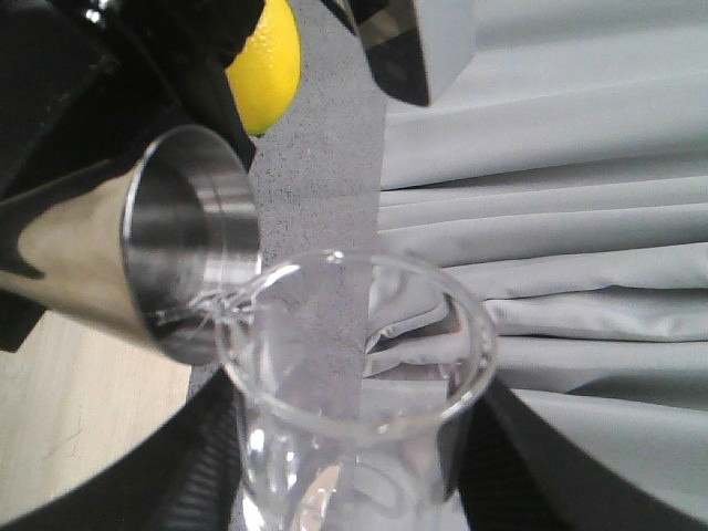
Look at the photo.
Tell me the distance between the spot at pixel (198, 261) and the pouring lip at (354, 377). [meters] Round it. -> 0.04 m
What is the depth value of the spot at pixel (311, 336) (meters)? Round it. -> 0.12 m
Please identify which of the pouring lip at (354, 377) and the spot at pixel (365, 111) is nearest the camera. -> the pouring lip at (354, 377)
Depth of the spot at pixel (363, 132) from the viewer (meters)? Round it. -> 0.63 m
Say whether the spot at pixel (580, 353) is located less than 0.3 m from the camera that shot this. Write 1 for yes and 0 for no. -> 0
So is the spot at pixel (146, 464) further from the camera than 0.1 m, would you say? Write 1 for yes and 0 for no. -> 0
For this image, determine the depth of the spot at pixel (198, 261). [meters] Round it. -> 0.12 m
